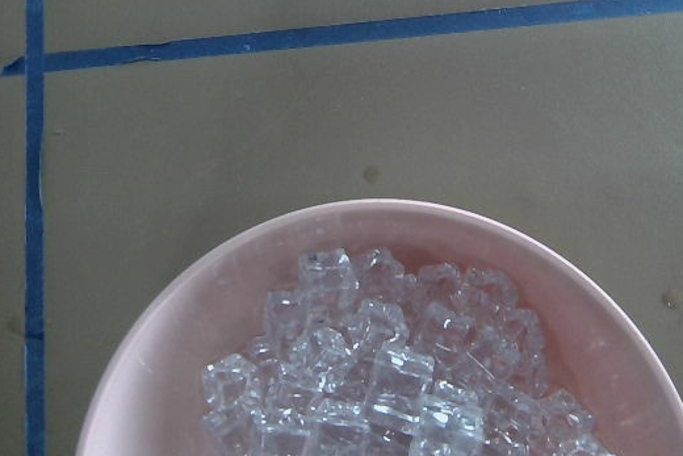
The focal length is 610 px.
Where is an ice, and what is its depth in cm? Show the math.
Position in the image: (402, 372)
Opposite edges: (384, 426), (410, 350)
Size in the image = √((410 − 384)² + (426 − 350)²) = 80 px
Physical size ≈ 3.2 cm
Distance = focal length × physical size ÷ size in the image = 610 × 3.2 ÷ 80 = 24.4 cm
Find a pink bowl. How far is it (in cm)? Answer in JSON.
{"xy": [143, 433], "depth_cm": 22.6}
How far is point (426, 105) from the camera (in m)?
0.303
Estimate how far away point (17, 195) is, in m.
0.314
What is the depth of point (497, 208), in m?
0.296
